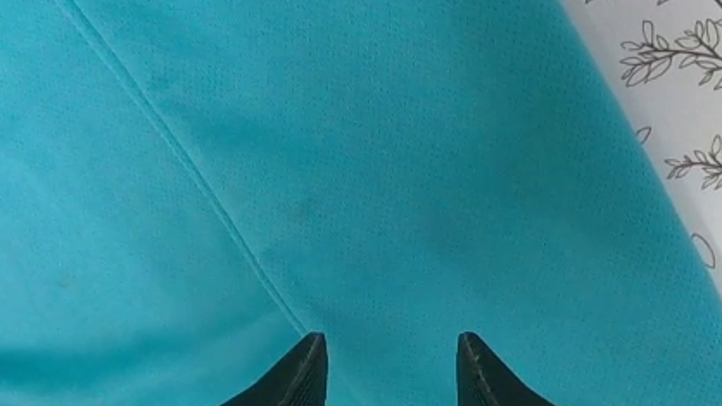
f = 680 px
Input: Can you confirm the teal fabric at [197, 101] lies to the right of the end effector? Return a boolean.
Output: False
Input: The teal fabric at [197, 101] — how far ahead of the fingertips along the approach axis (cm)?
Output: Roughly 8 cm.
